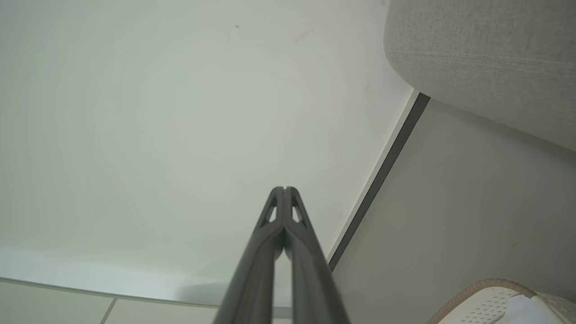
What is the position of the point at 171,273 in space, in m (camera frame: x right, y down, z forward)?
(-0.539, 0.439, 1.010)

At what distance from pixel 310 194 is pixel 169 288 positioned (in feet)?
2.800

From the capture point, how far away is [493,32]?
174 mm

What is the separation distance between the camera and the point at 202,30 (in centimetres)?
53.8

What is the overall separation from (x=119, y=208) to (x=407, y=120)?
3.447ft

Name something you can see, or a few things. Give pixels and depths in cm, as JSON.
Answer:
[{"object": "seat", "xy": [485, 54], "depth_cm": 18.7}, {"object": "basket", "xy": [495, 299], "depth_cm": 32.9}]

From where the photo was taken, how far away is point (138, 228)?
855mm

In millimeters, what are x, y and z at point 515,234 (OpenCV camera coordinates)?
(432, 105, 394)

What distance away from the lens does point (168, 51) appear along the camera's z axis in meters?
0.556

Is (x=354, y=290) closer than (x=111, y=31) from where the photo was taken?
No

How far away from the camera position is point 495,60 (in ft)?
0.593

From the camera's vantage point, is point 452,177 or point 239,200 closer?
point 452,177

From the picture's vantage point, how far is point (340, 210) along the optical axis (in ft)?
2.890

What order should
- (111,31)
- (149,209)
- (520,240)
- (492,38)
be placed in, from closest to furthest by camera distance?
(492,38) < (520,240) < (111,31) < (149,209)

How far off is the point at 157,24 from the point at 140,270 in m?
0.979

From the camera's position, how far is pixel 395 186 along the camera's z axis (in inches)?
29.85

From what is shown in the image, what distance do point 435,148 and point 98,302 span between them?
4.558 feet

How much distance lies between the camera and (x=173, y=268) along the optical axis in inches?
39.05
